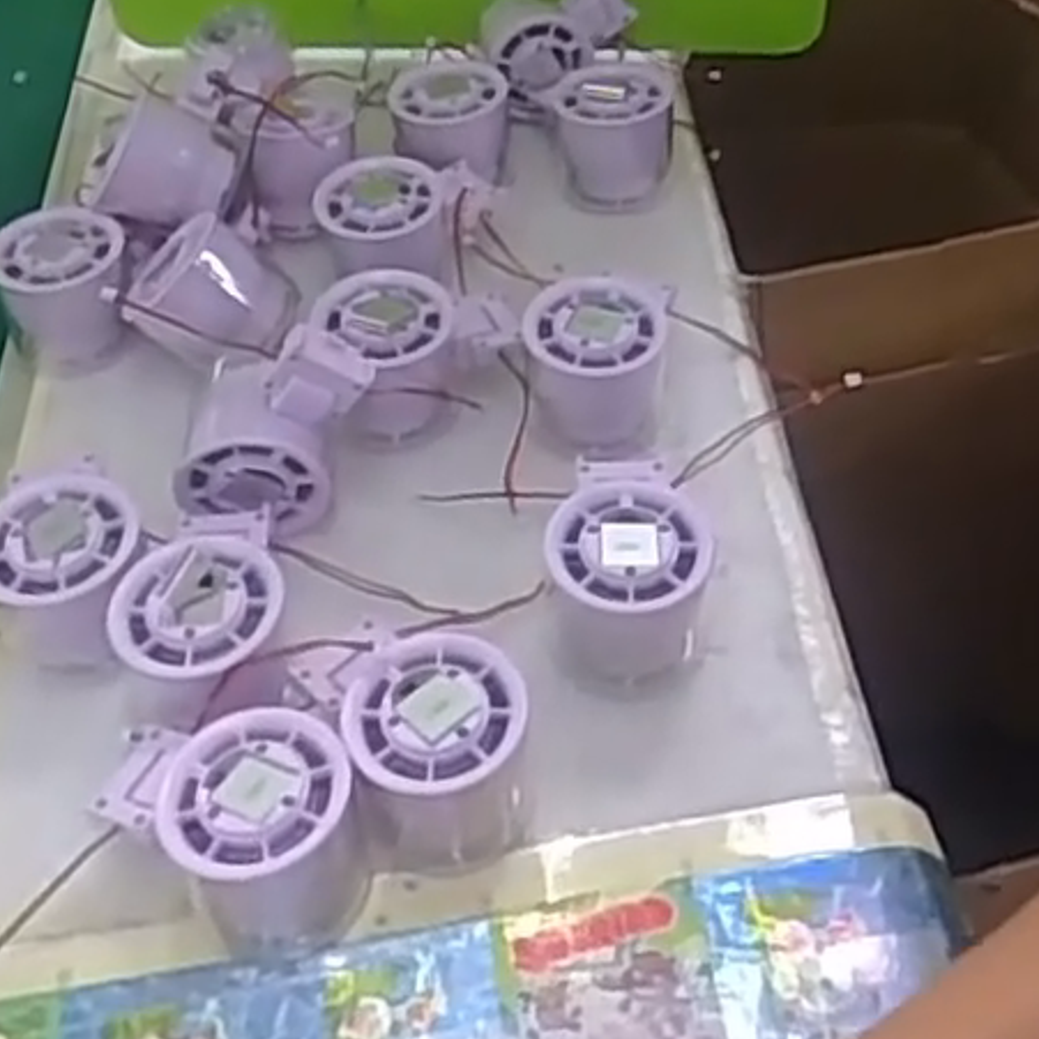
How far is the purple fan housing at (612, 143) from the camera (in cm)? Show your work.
Edges: (612, 60), (612, 210)
Physical size ~ 7.5 cm
Apparent size = 210 - 60 = 150 px
Focal length ~ 1450 px
Distance = focal length * physical size / apparent size = 1450 * 7.5 / 150 = 72.5 cm
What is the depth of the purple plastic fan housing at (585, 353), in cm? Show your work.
Edges: (593, 275), (593, 452)
Physical size ~ 7.4 cm
Apparent size = 452 - 275 = 177 px
Distance = focal length * physical size / apparent size = 1450 * 7.4 / 177 = 60.6 cm
